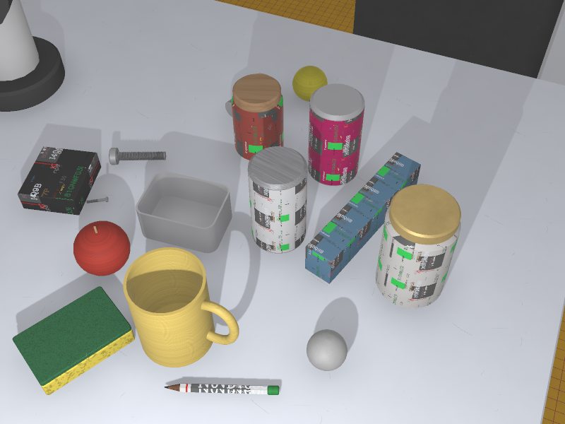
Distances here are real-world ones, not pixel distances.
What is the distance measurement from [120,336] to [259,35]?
0.576 m

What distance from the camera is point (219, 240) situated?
2.743 ft

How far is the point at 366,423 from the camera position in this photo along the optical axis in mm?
692

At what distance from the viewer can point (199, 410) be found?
2.304 feet

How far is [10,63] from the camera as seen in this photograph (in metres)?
0.967

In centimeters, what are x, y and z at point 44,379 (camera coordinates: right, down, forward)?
(-24.0, 16.9, 69.5)

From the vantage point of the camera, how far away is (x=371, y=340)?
0.752 metres

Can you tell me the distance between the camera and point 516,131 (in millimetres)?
960

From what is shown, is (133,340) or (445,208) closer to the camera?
(445,208)

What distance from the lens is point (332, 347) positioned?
27.61 inches

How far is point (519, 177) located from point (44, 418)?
2.107 feet

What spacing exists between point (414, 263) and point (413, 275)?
2.0cm

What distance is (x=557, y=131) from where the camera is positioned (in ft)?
3.150

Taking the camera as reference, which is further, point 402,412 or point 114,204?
point 114,204

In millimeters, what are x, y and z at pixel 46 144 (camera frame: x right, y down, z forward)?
(-325, -93, 952)

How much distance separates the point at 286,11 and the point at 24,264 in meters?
1.979

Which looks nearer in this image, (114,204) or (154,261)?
(154,261)
